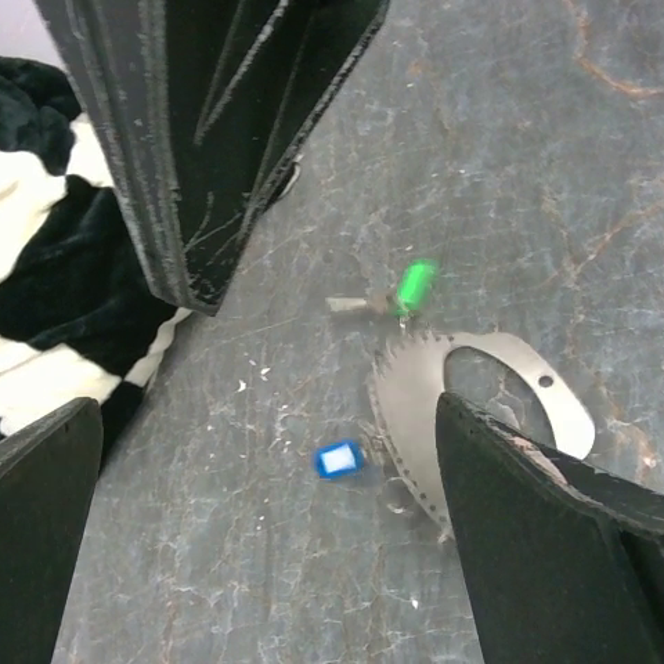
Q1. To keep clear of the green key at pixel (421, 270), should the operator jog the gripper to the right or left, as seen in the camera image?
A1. Left

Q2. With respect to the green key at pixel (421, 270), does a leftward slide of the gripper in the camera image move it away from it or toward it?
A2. Away from it

